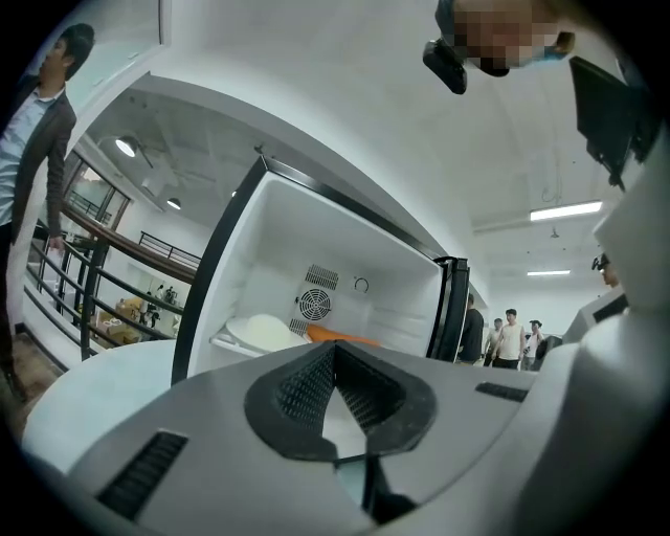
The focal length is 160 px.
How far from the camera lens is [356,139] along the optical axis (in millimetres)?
1206

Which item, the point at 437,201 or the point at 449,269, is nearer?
the point at 449,269

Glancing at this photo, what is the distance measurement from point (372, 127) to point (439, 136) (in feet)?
4.07

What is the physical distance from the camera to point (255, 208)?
0.632 ft

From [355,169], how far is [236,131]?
2.21 m

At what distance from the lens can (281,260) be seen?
14.91 inches

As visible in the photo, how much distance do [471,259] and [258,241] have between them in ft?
12.52

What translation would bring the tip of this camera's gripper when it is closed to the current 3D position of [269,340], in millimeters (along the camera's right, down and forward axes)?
(-110, 68, 119)

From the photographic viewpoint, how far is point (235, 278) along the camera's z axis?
226mm

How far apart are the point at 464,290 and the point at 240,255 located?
40.5cm

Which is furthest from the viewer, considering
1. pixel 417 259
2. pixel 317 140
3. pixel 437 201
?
pixel 437 201

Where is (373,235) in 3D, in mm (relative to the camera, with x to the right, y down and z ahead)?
(66, -50, 257)

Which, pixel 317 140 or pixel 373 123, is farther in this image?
pixel 373 123

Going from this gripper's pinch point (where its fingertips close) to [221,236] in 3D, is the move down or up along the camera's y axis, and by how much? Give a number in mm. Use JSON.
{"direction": "up", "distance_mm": 87}

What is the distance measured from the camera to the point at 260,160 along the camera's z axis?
0.605 ft

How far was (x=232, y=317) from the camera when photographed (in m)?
0.28

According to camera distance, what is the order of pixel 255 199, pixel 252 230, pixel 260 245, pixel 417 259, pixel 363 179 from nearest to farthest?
pixel 255 199 → pixel 252 230 → pixel 417 259 → pixel 260 245 → pixel 363 179

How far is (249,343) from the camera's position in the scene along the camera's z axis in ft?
0.64

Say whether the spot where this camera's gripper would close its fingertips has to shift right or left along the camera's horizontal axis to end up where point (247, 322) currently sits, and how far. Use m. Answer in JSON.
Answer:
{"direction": "left", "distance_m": 0.160}

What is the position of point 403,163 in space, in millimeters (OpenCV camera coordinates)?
(804, -1164, 1554)

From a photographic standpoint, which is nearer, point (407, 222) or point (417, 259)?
point (417, 259)

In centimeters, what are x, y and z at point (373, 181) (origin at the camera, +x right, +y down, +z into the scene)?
(34.0, -71.6, 124.8)

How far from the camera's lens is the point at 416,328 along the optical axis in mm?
299

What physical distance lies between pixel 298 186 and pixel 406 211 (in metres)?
1.55

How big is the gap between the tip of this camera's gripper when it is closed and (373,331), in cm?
34.3

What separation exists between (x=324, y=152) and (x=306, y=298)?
1.18 meters

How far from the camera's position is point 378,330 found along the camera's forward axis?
397 millimetres
